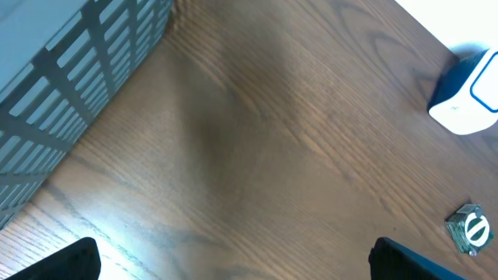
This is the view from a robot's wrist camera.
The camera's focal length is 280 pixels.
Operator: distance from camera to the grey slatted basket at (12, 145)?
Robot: 18.5 centimeters.
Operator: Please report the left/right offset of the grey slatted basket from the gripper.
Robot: 14.5 centimeters left.
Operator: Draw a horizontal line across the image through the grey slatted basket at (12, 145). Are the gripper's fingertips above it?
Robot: No.
